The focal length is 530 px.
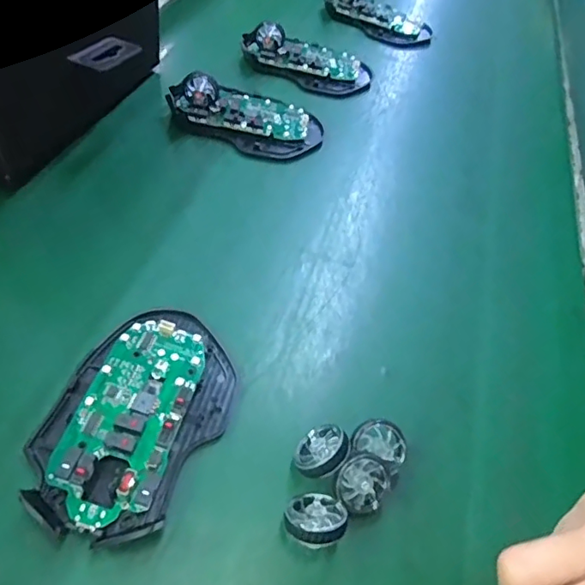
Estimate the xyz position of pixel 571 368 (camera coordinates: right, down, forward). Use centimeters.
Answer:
(17.0, 4.6, 32.1)

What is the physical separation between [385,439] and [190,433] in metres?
0.091

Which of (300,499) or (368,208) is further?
(368,208)

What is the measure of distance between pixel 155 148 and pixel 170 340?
0.166 meters

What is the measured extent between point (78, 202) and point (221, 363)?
0.151 metres

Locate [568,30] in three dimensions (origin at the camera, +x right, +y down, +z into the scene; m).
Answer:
(0.359, -0.341, 0.685)

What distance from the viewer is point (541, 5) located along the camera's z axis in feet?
2.475

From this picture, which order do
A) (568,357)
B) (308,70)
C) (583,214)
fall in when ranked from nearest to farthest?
(568,357) → (583,214) → (308,70)

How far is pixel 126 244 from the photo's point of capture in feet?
1.054

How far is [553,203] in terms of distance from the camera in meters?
0.432

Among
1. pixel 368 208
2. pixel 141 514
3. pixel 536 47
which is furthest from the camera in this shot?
pixel 536 47

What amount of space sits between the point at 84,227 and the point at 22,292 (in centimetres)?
5.6

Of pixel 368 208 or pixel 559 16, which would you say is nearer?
pixel 368 208

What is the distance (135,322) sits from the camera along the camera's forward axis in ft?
0.886

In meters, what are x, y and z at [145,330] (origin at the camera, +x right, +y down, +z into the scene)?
(-0.075, 0.019, 0.267)

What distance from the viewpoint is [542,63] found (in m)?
0.631

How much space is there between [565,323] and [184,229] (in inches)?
9.97

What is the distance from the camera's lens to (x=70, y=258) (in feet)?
1.014

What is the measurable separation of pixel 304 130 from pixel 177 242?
0.150 m

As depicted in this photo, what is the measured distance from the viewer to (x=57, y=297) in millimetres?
293

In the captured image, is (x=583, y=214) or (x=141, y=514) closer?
(x=141, y=514)

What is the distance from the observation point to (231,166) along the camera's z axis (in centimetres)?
37.6

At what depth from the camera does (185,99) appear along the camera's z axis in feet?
1.313
